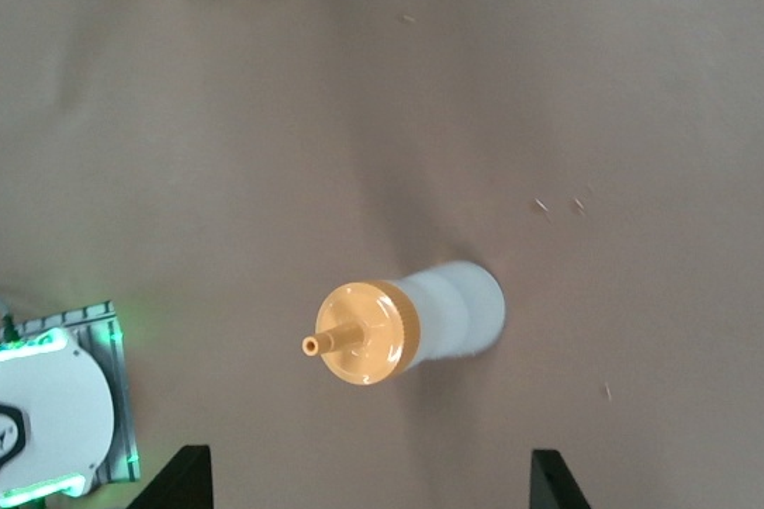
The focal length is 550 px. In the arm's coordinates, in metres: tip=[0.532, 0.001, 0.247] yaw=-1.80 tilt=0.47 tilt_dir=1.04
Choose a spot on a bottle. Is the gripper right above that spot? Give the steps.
Bottle: pixel (377, 329)
Going straight down, the gripper lands at: (548, 348)
Offset right in the image ~ -0.056 m
Offset up in the image ~ 0.027 m
Image right, in the arm's axes = (cos(yaw), sin(yaw)) = (cos(-1.80), sin(-1.80)) = (-0.227, -0.974)
Image up, in the arm's axes = (-sin(yaw), cos(yaw)) = (0.974, -0.227)
Move = offset right * image right + offset up * image up = -0.056 * (-0.227, -0.974) + 0.027 * (0.974, -0.227) = (0.039, 0.048) m
Target = tip + move = (0.532, 0.001) + (0.039, 0.048) = (0.571, 0.049) m
Distance to move = sqrt(0.039**2 + 0.048**2) = 0.062 m
Lined up (within 0.02 m)? 0.062 >= 0.02, so no
